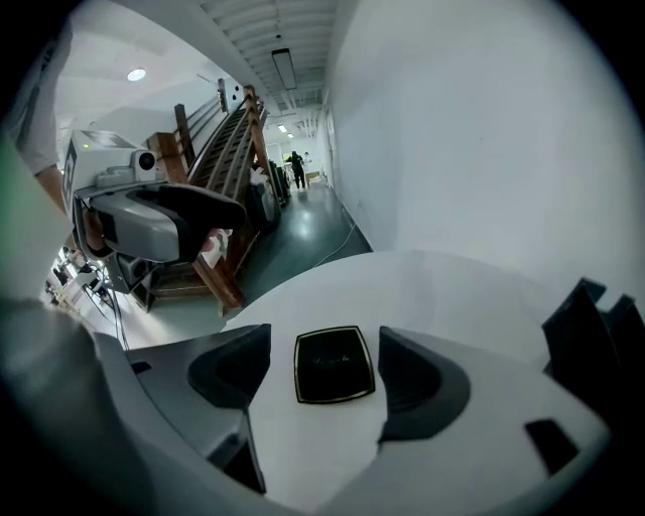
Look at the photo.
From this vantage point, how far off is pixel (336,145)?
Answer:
~2304 millimetres
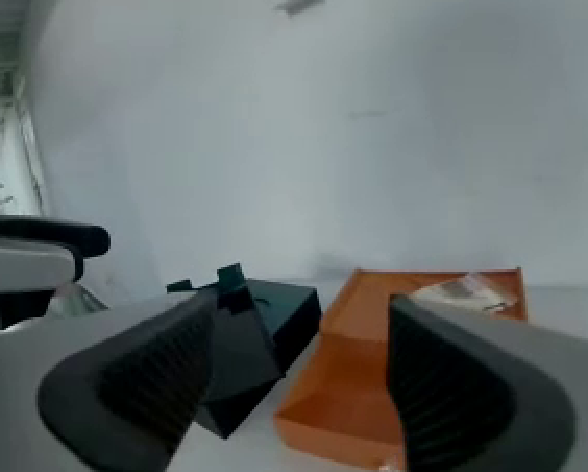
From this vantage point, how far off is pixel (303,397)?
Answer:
~367 millimetres
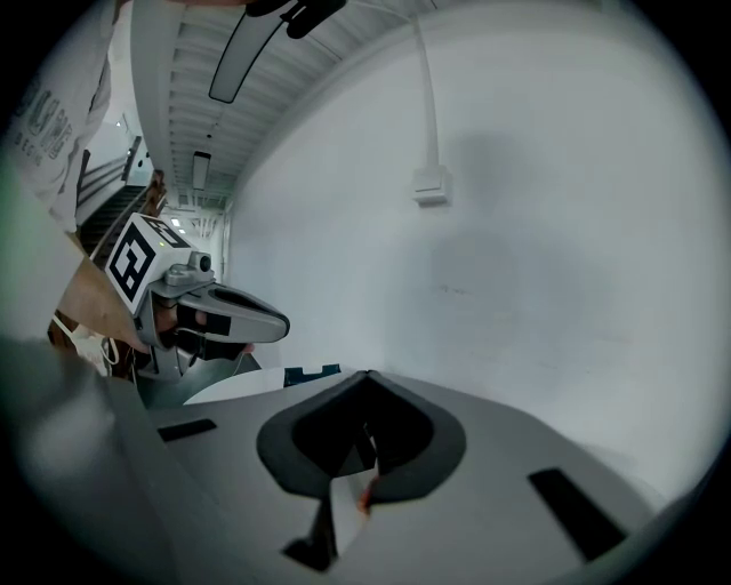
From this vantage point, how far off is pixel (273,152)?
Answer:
~1153 millimetres
